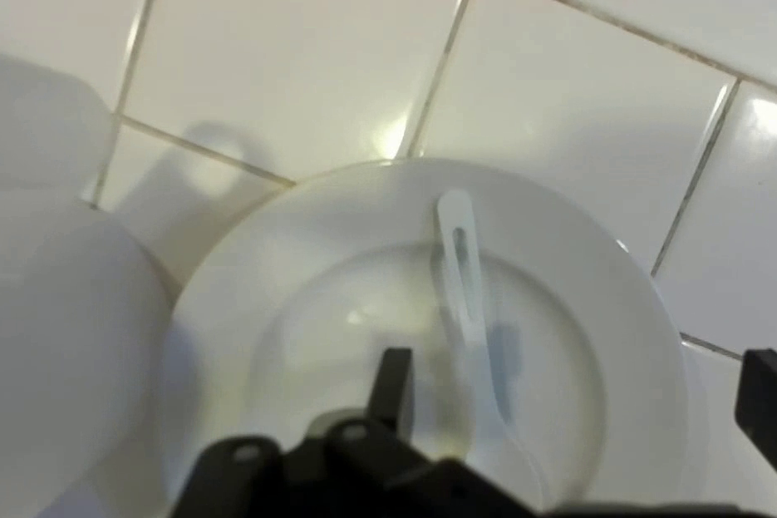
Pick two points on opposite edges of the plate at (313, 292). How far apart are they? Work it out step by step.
Physical size ≈ 19.7 cm
Edge pixels: (171, 324), (677, 335)
Size in the image = sqrt((677 - 171)^2 + (335 - 324)^2) = 506 px
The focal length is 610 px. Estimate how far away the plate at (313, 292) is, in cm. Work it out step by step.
Distance = focal length * physical size / size in the image = 610 * 19.7 / 506 = 23.7 cm
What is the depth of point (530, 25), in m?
0.236
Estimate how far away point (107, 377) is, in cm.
22.1
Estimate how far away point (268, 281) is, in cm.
23.8
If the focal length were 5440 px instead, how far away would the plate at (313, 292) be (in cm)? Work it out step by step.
Distance = focal length * physical size / size in the image = 5440 * 19.7 / 506 = 211.8 cm
